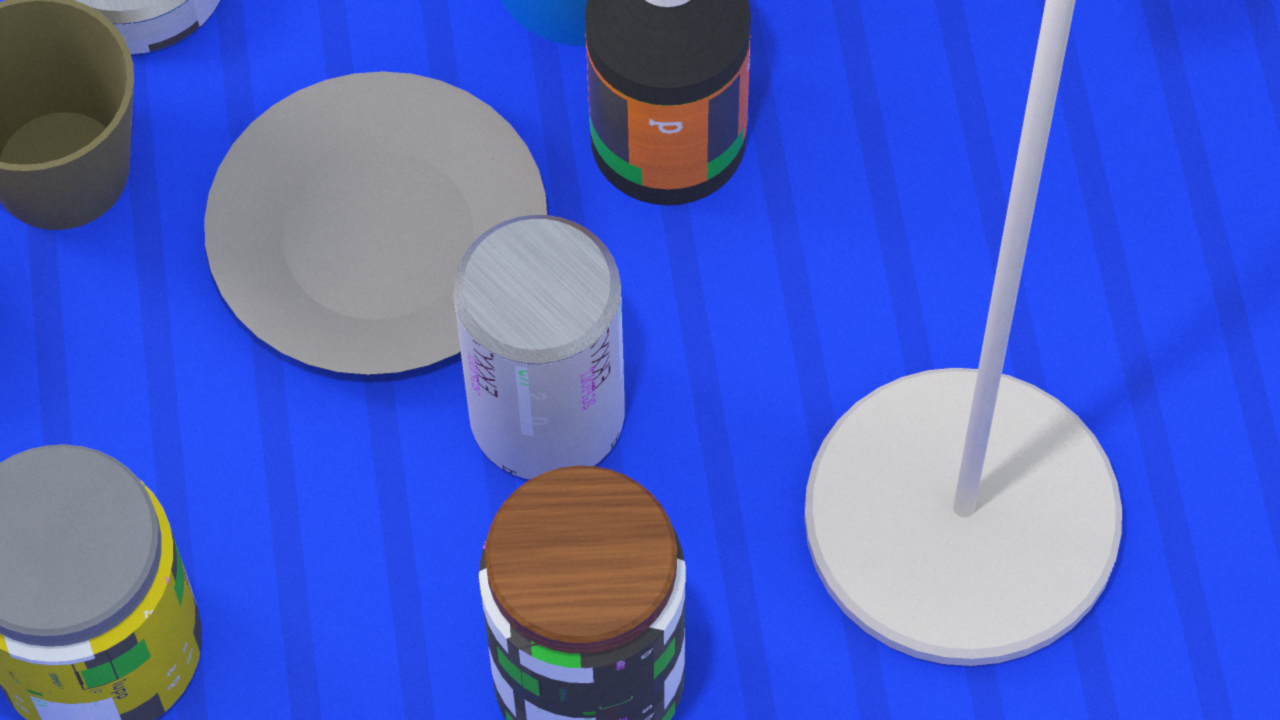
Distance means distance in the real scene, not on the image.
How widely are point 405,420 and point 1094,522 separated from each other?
0.294m

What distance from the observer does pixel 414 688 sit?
4.589 feet

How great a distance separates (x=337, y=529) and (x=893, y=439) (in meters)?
0.236

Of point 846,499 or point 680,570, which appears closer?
point 680,570

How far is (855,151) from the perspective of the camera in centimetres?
150.7

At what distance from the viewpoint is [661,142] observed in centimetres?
144.6

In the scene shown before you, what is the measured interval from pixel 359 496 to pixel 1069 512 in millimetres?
297

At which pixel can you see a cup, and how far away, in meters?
(62,112), 1.515 meters

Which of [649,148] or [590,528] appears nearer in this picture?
[590,528]

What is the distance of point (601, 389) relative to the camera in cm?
137.9

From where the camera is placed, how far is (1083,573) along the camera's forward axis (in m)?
1.403

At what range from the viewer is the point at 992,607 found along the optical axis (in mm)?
1397

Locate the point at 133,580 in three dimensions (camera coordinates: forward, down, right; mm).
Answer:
(1296, 84, -192)

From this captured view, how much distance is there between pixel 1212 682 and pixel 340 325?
397mm

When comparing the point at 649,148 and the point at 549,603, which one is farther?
the point at 649,148

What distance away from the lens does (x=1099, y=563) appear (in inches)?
55.31

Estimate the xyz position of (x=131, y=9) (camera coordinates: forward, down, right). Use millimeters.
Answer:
(1502, -154, -224)

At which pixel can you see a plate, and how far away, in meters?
[363,217], 1.490 meters

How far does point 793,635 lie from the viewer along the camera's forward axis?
55.40 inches
